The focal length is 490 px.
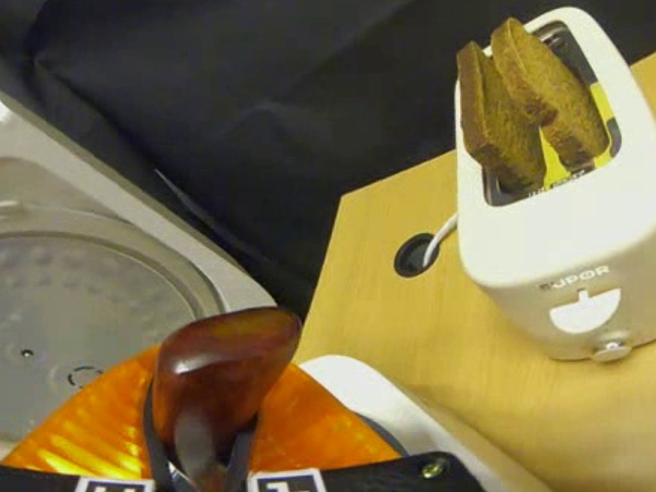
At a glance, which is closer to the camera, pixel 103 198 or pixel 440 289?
pixel 103 198

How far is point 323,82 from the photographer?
56.1 centimetres

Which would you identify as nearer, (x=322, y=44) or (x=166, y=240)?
(x=166, y=240)

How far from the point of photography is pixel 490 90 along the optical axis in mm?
249

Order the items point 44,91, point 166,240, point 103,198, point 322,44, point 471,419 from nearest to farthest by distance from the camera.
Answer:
point 103,198, point 166,240, point 471,419, point 322,44, point 44,91

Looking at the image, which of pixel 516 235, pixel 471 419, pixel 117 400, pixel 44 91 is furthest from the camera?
pixel 44 91

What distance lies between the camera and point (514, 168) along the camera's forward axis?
0.240 meters

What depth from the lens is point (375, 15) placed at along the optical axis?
0.478 meters

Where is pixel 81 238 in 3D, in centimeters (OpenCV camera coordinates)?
(-10.1, 0.0, 18.1)

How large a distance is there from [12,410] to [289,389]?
19.6 cm

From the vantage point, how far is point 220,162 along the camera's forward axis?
2.270ft

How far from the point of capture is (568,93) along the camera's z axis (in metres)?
0.222

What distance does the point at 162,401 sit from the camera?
0.094 meters

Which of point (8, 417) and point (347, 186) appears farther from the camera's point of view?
point (347, 186)

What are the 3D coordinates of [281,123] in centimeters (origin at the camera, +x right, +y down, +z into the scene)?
(-5.9, -18.4, 61.9)

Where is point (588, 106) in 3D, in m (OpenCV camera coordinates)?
(0.144, -0.071, 0.222)

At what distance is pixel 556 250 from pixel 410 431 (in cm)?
10.9

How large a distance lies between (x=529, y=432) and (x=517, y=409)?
0.088ft

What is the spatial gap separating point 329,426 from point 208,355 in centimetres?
3.9

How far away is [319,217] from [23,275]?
1.897 ft

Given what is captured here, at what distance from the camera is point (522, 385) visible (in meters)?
0.342

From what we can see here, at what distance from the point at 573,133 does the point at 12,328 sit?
293 millimetres

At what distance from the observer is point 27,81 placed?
56.9 centimetres
